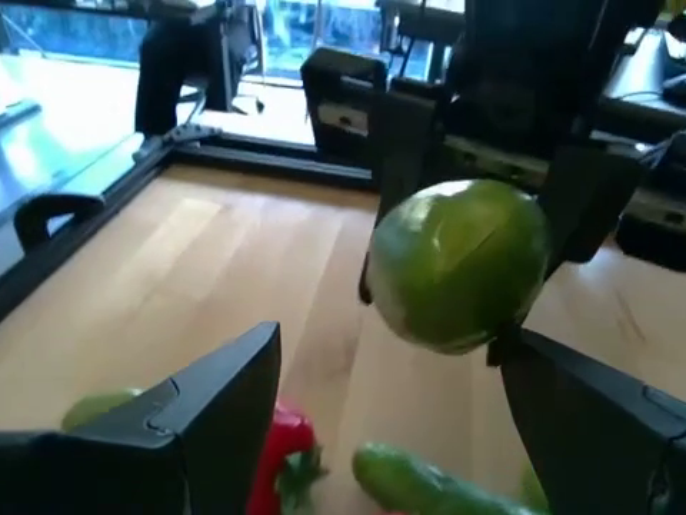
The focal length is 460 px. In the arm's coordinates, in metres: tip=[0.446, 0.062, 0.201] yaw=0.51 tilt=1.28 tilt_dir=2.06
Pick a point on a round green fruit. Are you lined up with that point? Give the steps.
Round green fruit: pixel (458, 263)
Where the gripper would land, going straight down: (395, 343)
Offset right in the image ~ 0.009 m
Offset up in the image ~ -0.002 m
Image right, in the arm's axes = (cos(yaw), sin(yaw)) = (cos(0.51), sin(0.51)) = (0.873, 0.488)
Image up, in the arm's axes = (-sin(yaw), cos(yaw)) = (-0.488, 0.873)
Move = offset right * image right + offset up * image up = 0.009 * (0.873, 0.488) + (-0.002) * (-0.488, 0.873) = (0.009, 0.003) m
New position = tip + move = (0.446, 0.062) + (0.009, 0.003) = (0.455, 0.065) m
Distance to move = sqrt(0.009**2 + 0.003**2) = 0.009 m
Lined up (within 0.02 m)? 0.009 < 0.02, so yes
